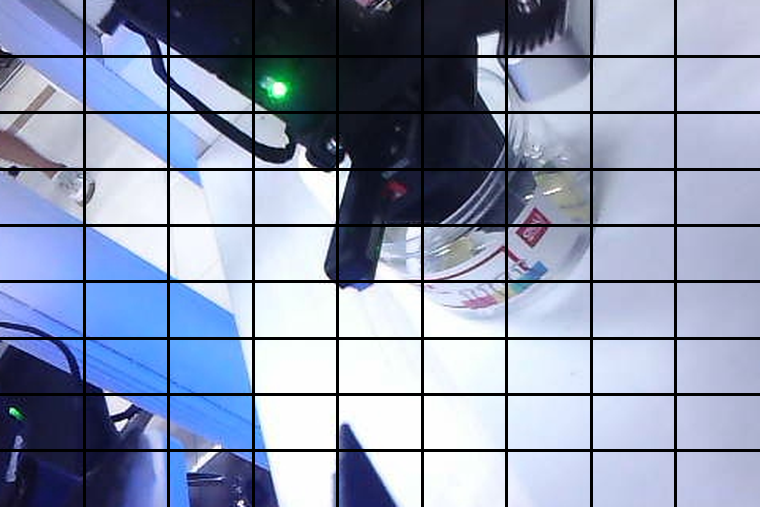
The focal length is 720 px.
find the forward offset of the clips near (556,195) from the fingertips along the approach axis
18.6 cm.
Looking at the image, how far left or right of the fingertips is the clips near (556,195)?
Right 10.6 cm.
